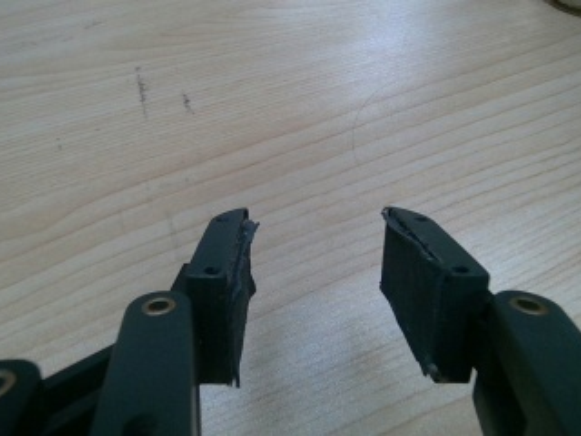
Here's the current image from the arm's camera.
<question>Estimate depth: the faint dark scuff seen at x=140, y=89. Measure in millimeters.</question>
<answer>Approximately 200 mm.</answer>
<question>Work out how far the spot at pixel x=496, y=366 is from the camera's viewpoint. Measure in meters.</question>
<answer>Approximately 0.068 m.</answer>
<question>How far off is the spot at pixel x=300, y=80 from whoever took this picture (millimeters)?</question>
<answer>Approximately 199 mm.</answer>
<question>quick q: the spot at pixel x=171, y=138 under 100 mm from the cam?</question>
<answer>No.</answer>
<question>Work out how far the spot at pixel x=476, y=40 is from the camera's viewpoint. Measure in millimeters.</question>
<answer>Approximately 212 mm.</answer>
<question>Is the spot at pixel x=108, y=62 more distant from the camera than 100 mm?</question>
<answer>Yes.</answer>
